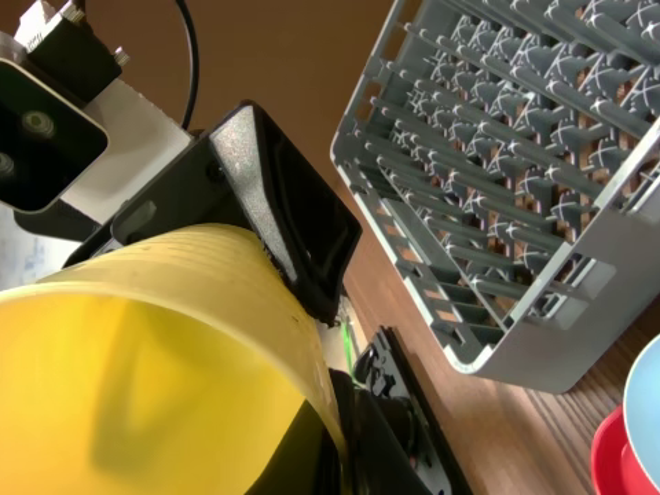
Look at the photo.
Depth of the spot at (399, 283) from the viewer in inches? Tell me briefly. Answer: Roughly 25.1 in from the viewpoint.
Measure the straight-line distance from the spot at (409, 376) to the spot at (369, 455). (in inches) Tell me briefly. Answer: Just about 20.6 in.
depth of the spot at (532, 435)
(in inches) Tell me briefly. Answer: 15.3 in or so.
